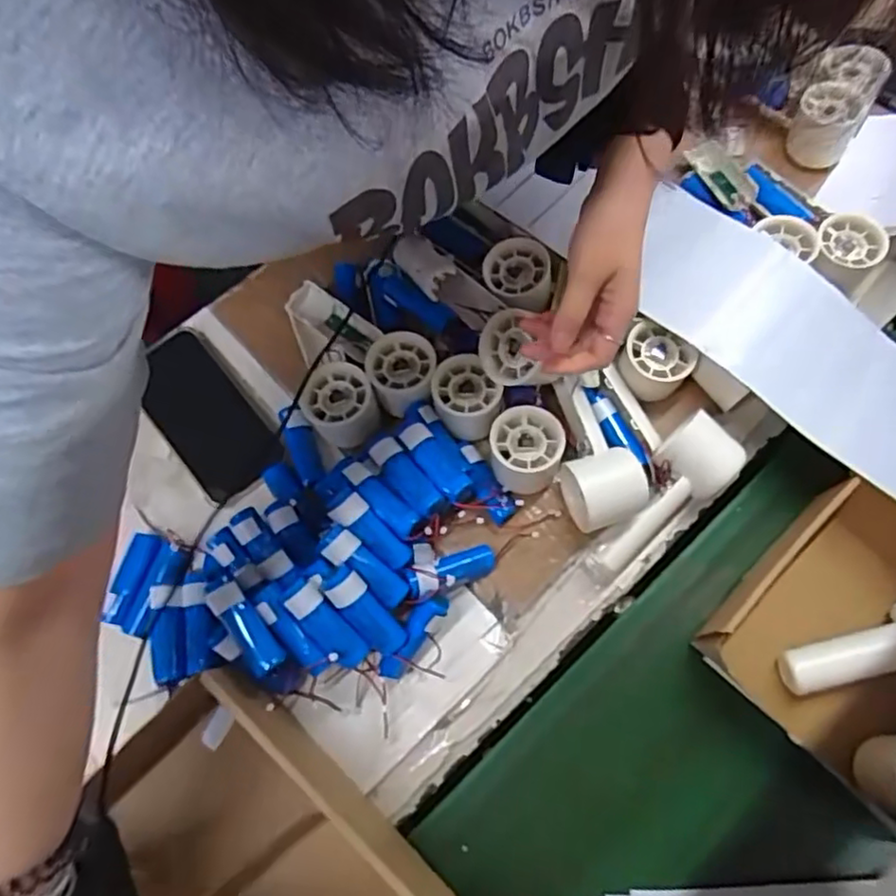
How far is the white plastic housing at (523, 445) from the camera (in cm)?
52.7
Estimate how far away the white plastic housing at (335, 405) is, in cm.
54.3
